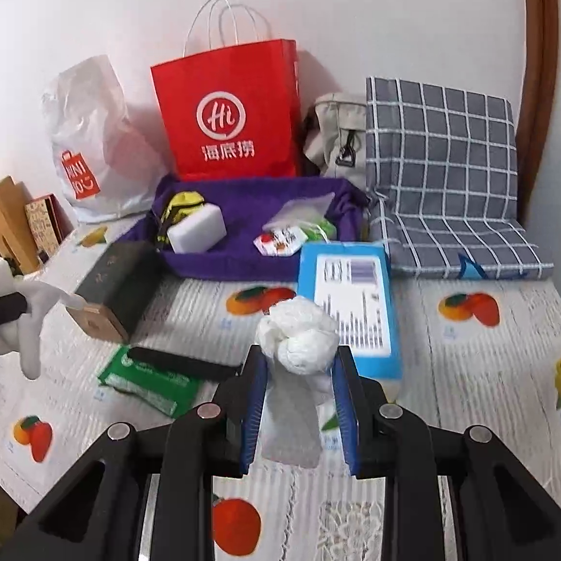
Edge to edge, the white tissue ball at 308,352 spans 2.3 centimeters.
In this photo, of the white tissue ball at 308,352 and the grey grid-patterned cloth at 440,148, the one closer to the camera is the white tissue ball.
